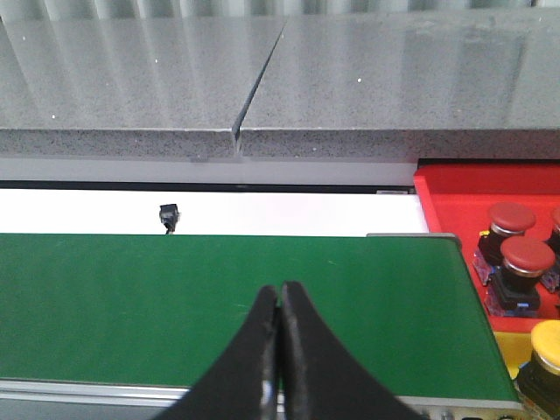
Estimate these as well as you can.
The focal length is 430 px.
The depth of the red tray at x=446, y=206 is 517 millimetres.
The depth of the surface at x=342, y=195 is 553 millimetres.
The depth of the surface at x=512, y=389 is 259 millimetres.
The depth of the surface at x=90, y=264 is 370 millimetres.
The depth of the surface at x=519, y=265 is 334 millimetres.
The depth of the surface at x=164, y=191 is 592 millimetres.
